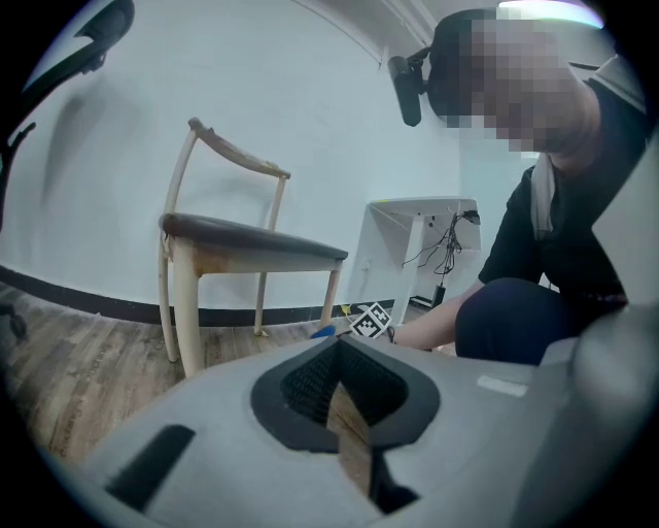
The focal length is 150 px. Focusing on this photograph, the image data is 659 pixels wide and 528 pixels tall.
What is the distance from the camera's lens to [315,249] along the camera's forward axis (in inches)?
11.16

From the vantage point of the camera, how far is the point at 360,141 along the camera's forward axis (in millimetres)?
830

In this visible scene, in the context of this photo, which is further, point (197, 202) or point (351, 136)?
point (351, 136)

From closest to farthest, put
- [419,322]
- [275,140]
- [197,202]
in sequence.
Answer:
[419,322], [197,202], [275,140]

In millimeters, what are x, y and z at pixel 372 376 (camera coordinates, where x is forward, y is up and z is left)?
(73, -64, -21)

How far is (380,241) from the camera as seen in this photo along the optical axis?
110.6 centimetres

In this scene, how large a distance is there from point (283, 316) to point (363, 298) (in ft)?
2.013

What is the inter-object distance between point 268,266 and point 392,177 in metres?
1.197

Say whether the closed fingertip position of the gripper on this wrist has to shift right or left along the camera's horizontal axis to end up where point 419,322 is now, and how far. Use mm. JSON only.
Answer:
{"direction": "right", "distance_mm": 202}

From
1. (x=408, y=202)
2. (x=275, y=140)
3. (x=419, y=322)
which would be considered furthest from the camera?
(x=408, y=202)

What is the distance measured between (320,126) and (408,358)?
0.970 m

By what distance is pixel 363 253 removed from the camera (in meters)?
1.025

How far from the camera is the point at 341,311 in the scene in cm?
98.5

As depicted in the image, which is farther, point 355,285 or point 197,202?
point 355,285

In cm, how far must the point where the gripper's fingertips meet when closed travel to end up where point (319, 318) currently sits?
82.5

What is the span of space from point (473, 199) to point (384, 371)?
30.79 inches

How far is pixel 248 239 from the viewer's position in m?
0.161

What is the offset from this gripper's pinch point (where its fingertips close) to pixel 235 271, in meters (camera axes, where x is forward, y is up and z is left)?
(0.066, 0.041, 0.132)

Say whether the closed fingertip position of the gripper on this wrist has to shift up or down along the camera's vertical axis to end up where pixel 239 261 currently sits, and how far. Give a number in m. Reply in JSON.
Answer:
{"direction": "up", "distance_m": 0.054}

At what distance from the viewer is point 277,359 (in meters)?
0.075

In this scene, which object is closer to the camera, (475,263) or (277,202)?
(277,202)

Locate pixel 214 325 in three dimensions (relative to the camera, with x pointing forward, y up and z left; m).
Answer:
(0.538, -0.271, 0.505)

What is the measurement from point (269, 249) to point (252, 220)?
1.601 feet

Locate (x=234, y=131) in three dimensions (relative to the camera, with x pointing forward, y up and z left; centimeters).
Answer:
(45.1, 52.4, 40.0)

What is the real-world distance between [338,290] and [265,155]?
2.658 feet

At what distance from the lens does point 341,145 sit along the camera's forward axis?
2.490 ft

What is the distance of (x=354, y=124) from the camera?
0.776m
